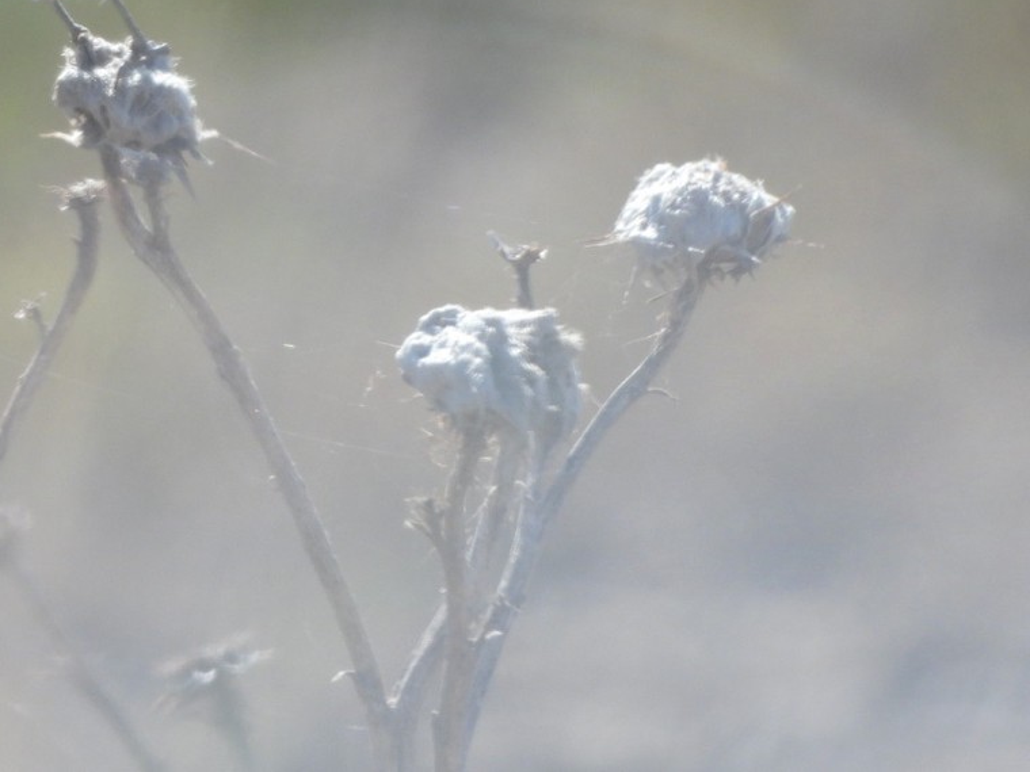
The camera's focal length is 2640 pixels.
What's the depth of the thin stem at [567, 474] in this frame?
Looks like 72.4 cm.
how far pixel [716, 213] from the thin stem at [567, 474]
Looks like 8.5 cm.
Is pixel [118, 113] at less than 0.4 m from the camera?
no
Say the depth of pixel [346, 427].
It's 81.6 cm away.
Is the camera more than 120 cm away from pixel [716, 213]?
no
